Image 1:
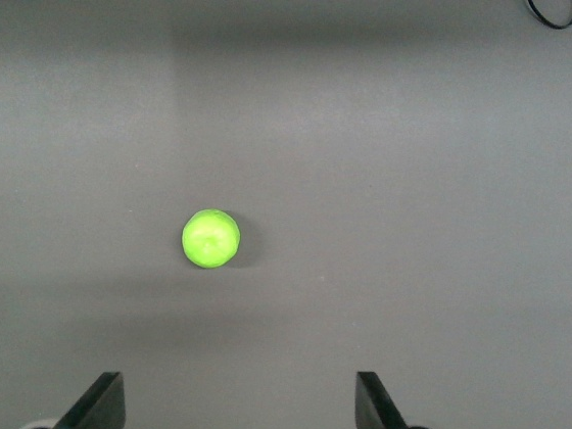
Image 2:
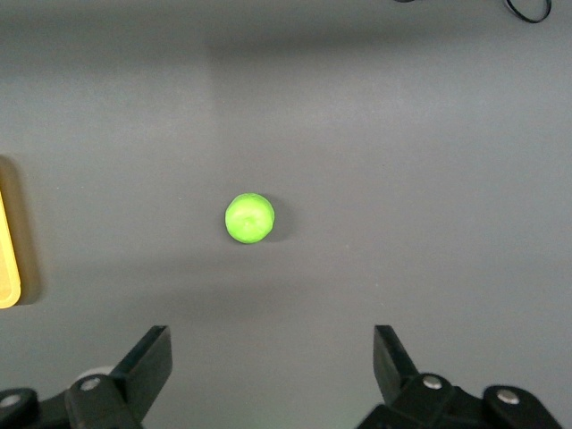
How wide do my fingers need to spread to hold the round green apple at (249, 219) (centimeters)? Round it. 8 cm
